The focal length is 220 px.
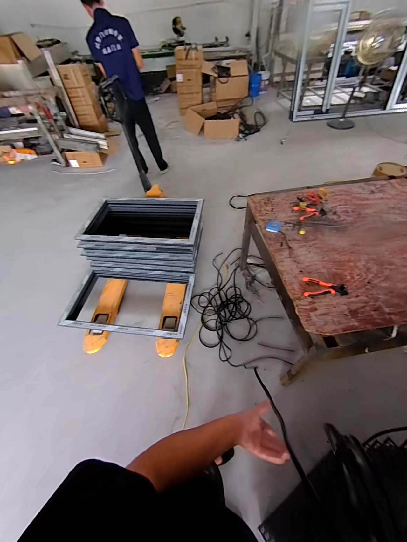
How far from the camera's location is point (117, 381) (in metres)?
1.50

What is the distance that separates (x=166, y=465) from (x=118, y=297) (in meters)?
1.54

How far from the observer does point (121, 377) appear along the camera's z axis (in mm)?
1513

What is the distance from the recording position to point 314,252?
104.3 centimetres

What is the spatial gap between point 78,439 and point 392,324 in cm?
176.9

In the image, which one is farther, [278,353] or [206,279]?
[206,279]

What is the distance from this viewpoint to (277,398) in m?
1.36

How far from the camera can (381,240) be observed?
1.08m

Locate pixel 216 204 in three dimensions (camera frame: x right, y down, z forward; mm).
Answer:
(154, -779, 2546)

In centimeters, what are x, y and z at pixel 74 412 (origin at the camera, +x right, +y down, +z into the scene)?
(-82.2, 90.1, 138.5)

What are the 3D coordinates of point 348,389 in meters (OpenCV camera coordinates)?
(0.877, 0.717, 1.315)

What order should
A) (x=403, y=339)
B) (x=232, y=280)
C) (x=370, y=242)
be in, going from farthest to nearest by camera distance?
(x=232, y=280) > (x=370, y=242) > (x=403, y=339)

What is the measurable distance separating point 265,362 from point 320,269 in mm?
763

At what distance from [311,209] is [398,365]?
3.756ft

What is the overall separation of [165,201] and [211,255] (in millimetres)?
642

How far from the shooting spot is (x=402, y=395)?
1331 millimetres

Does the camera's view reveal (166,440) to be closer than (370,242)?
Yes

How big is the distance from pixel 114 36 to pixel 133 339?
263.1cm

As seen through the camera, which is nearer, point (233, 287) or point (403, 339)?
point (403, 339)

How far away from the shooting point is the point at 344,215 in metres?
1.20

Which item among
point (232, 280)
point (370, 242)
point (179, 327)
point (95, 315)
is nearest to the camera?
point (370, 242)

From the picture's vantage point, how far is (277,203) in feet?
4.25

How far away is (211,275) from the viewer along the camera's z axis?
199.2 cm
